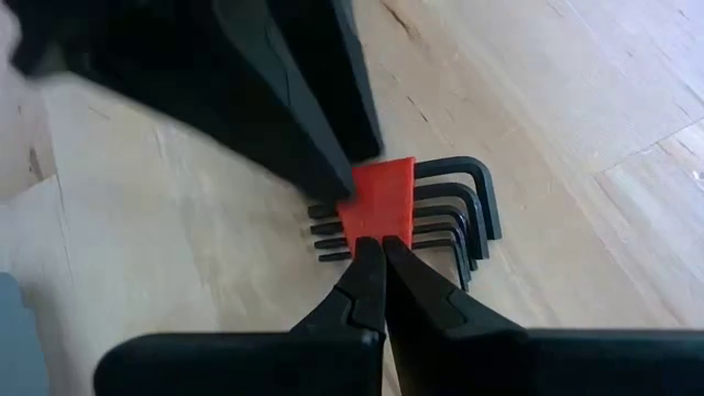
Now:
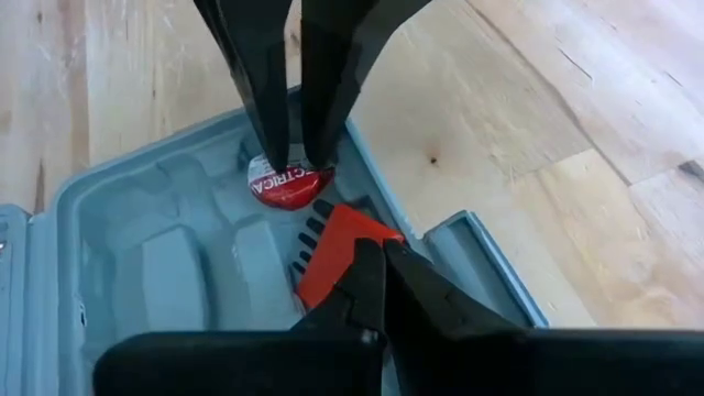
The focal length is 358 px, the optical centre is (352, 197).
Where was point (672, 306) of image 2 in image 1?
out of view
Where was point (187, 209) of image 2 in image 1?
out of view
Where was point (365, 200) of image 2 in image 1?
moved
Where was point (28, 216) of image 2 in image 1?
out of view
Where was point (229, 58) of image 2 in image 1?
moved
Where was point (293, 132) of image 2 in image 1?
moved
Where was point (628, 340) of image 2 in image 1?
on the gripper
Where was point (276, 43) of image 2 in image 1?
moved
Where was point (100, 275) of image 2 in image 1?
out of view
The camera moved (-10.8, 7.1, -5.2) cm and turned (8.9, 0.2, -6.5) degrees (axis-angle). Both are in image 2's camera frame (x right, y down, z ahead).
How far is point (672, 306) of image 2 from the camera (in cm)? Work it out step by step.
In image 1: out of view, so can't triangulate
Depth ≈ 12.1 cm
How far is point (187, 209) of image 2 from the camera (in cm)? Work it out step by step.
In image 1: out of view, so can't triangulate
Depth ≈ 14.9 cm
